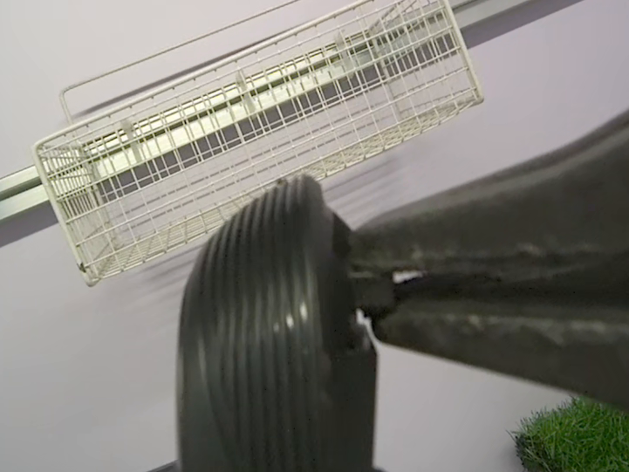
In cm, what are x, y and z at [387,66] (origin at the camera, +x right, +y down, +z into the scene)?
(6.2, -14.1, 50.7)

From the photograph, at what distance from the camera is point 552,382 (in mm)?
70

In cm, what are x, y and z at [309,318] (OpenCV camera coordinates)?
(-0.1, 0.9, 7.2)

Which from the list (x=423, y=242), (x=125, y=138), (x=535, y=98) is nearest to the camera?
(x=423, y=242)

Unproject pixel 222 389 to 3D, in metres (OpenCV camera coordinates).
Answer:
(-0.011, 0.017, 0.072)

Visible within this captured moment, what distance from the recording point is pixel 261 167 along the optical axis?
1.647 feet

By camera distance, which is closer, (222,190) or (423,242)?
(423,242)

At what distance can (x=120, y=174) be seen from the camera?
47.1 centimetres

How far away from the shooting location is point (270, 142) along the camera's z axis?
501mm

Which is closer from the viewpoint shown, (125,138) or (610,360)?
(610,360)

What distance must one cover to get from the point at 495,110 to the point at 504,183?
0.513 metres

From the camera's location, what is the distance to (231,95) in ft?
1.569

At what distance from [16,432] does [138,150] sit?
241mm

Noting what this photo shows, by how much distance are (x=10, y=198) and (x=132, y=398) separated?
7.33 inches

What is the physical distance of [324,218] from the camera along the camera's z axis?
0.083 metres

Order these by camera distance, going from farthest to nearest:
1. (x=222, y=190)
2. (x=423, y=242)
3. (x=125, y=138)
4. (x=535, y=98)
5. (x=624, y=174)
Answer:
(x=535, y=98), (x=222, y=190), (x=125, y=138), (x=423, y=242), (x=624, y=174)

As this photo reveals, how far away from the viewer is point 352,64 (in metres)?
0.496

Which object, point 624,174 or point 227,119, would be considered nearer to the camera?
point 624,174

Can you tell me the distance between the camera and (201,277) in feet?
0.260

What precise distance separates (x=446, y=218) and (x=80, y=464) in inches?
20.07

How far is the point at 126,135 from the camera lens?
457 mm

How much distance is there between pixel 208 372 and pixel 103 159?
0.423 metres
